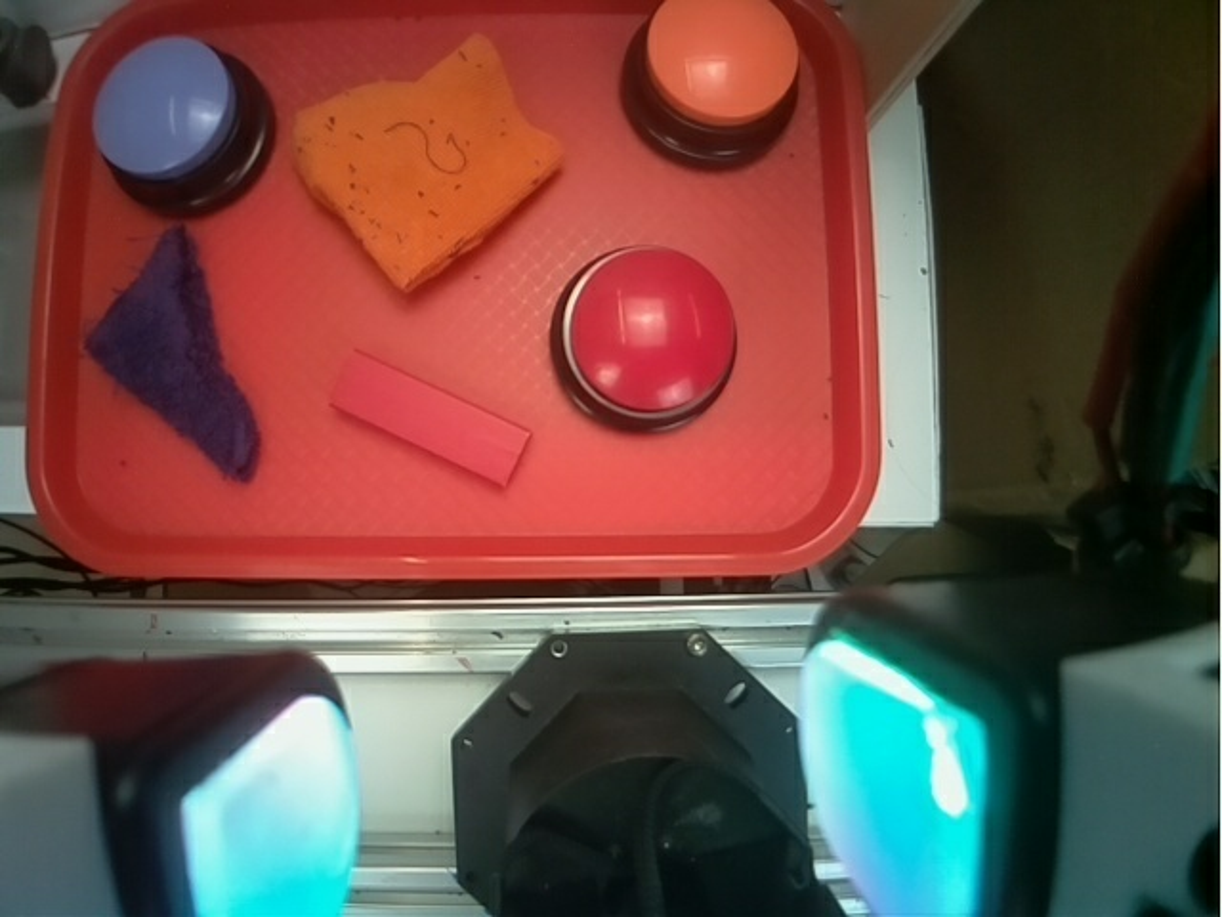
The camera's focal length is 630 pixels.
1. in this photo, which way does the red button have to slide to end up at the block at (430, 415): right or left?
left
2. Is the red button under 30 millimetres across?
No
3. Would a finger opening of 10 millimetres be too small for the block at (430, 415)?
Yes
